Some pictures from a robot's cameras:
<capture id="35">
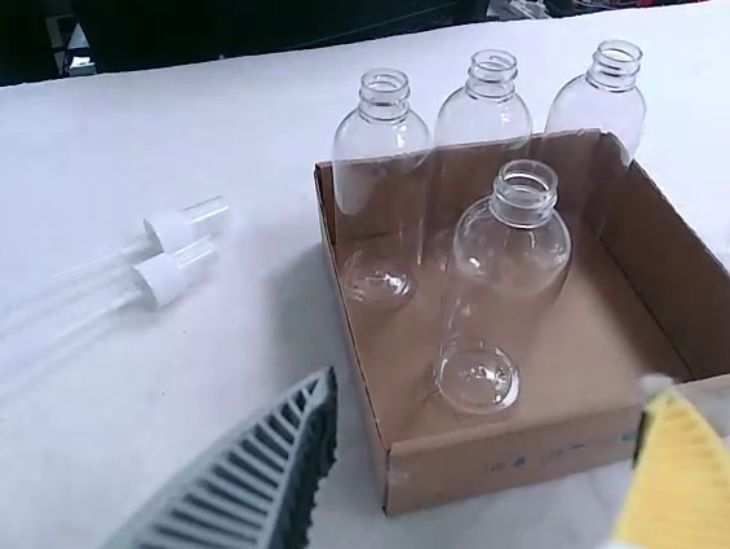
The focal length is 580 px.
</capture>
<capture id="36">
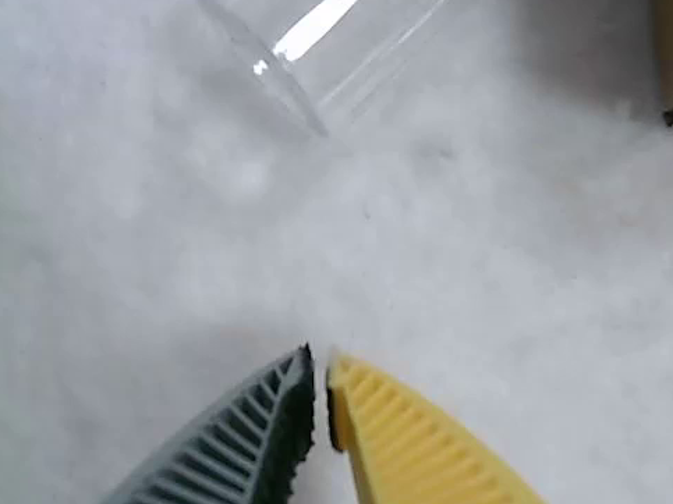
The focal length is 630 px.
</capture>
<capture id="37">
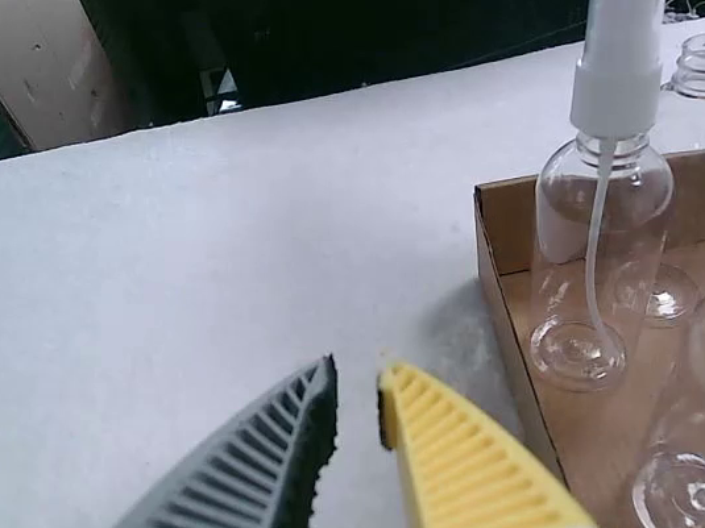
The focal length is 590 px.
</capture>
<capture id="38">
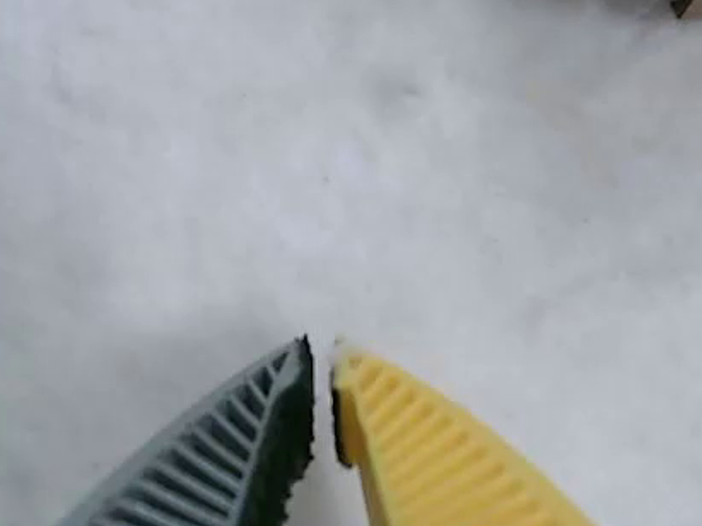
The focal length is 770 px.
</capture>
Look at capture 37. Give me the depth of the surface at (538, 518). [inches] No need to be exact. roughly 3 inches
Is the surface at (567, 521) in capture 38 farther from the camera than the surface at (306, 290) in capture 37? nope
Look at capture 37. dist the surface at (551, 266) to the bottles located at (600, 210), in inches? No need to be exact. roughly 2 inches
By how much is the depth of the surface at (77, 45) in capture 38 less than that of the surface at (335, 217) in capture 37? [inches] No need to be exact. 9 inches
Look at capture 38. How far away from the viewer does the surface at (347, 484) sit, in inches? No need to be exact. roughly 7 inches
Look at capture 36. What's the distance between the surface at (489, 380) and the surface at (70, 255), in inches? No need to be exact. roughly 5 inches
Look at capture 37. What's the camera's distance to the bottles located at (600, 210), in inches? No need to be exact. roughly 8 inches
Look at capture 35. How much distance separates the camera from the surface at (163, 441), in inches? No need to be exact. roughly 12 inches
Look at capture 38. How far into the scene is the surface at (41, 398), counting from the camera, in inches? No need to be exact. roughly 7 inches
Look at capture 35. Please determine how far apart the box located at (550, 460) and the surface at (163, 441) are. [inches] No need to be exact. roughly 7 inches
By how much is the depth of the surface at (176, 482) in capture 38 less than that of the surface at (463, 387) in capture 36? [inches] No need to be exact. 2 inches
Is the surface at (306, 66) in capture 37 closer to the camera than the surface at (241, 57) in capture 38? nope
